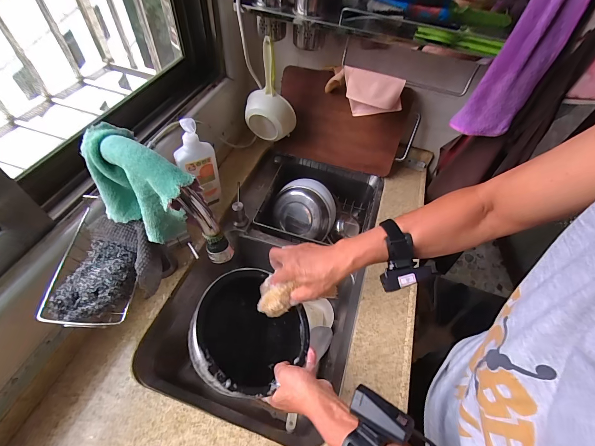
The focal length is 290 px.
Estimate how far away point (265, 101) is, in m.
0.702
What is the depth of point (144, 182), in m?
0.311
